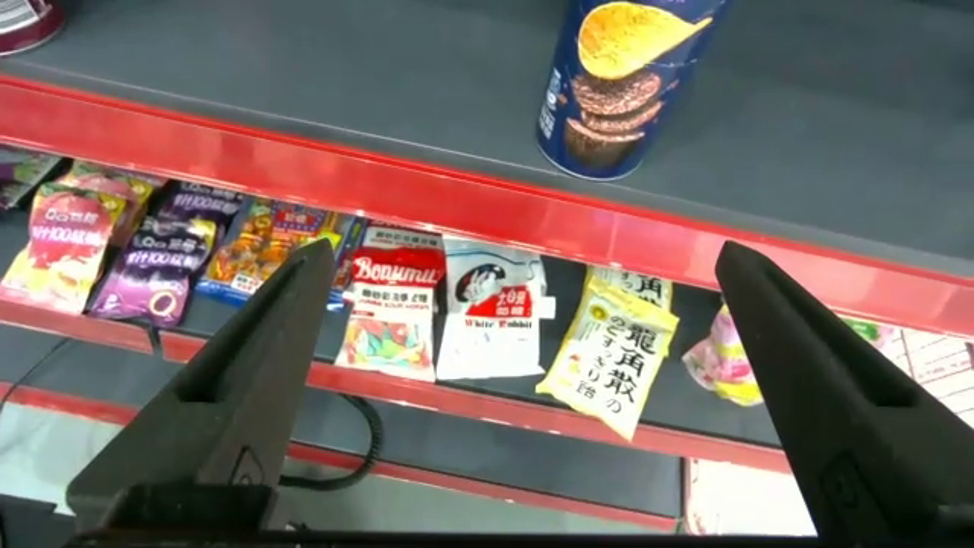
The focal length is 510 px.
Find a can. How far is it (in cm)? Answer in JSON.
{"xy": [630, 43], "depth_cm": 20.8}
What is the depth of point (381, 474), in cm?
94.3
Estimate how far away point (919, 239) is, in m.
0.299
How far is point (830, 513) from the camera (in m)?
0.084
